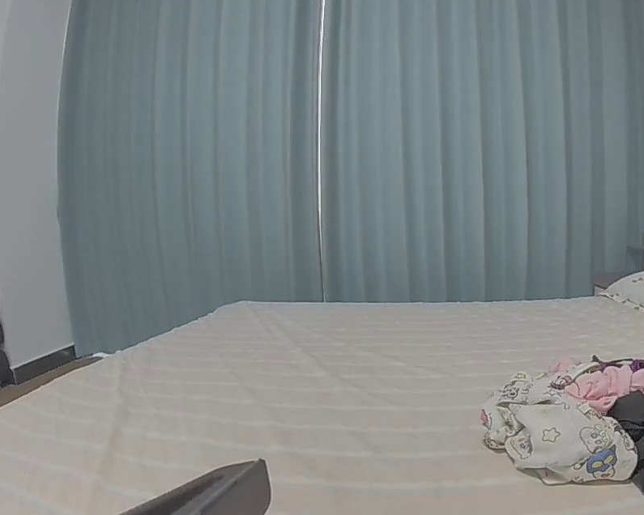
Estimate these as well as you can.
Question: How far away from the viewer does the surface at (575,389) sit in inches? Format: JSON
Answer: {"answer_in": 21.2}

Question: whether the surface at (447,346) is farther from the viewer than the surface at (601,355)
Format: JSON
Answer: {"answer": true}

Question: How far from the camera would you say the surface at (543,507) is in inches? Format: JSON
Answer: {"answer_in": 16.2}

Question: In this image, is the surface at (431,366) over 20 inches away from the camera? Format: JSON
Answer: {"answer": true}

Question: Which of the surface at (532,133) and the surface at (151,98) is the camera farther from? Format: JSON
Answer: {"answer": "surface at (151,98)"}

